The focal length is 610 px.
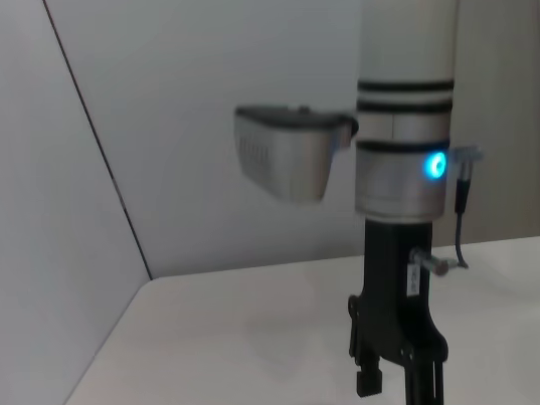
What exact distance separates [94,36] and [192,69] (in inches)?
4.72

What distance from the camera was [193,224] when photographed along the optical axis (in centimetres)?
84.3

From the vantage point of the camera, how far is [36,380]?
62.3 cm

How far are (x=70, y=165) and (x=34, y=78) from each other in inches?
4.14

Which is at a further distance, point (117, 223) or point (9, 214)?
point (117, 223)

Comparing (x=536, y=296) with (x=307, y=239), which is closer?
(x=536, y=296)

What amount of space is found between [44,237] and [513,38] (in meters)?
1.122

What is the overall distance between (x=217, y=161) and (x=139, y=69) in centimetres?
14.8

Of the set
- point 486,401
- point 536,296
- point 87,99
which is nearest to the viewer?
point 486,401

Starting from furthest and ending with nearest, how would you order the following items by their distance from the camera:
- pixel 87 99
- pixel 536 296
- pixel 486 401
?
pixel 87 99
pixel 536 296
pixel 486 401

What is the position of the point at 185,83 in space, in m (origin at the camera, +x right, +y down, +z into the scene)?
(-0.103, -0.146, 0.758)

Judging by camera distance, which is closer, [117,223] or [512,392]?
[512,392]

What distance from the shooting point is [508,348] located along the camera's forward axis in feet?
1.880

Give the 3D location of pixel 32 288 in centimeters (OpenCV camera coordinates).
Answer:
(-24.2, 8.9, 63.3)

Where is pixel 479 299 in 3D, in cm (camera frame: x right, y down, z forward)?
(22.2, 10.4, 64.8)

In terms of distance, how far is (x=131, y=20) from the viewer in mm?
726

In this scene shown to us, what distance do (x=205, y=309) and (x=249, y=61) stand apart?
0.309m

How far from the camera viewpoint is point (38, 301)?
640 mm

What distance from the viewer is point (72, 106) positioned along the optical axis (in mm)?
748

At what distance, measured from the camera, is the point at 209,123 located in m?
0.777

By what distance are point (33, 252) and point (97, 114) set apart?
0.216 metres

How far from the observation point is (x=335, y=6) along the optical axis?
27.76 inches

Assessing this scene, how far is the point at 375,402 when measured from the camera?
551mm
